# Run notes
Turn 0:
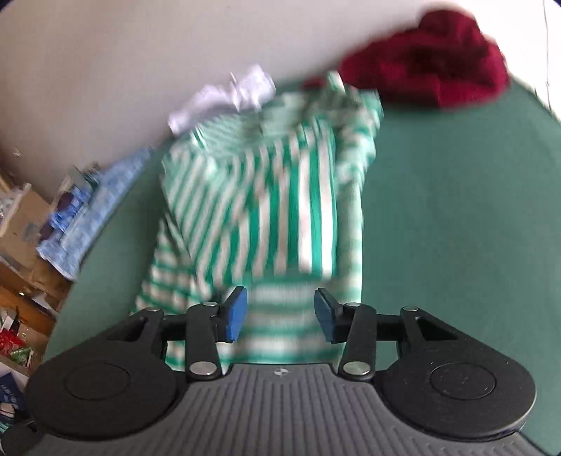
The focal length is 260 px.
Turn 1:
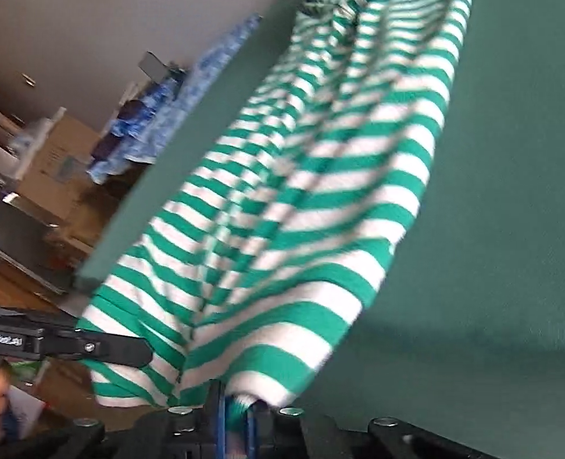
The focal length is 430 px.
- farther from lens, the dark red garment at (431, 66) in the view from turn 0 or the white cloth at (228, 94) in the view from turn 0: The white cloth.
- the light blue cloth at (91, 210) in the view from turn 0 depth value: 62.3 centimetres.
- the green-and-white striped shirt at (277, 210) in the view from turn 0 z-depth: 23.1 centimetres.
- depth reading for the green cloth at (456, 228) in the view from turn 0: 17.8 centimetres.
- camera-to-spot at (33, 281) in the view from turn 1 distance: 311.9 centimetres.
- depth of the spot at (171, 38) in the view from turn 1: 117.2 centimetres.
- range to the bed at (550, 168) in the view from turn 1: 15.0 centimetres.
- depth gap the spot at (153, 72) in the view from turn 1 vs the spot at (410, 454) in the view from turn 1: 96.1 centimetres.
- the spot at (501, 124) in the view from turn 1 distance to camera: 18.3 centimetres.
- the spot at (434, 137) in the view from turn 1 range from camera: 20.4 centimetres.
